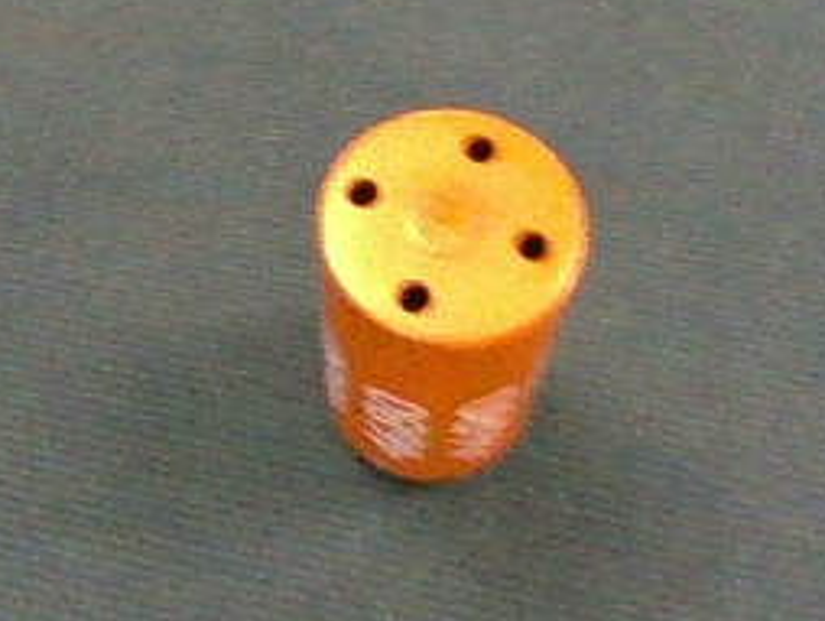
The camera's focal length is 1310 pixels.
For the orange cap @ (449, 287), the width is 0.041 meters.
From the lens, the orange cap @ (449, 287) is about 0.210 meters away.
